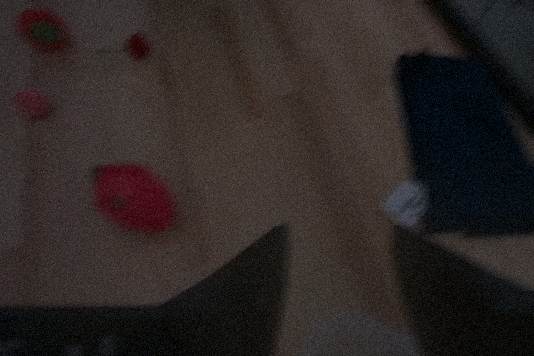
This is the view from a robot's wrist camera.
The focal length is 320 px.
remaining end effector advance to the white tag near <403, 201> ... 19.1 cm
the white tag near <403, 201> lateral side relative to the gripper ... right
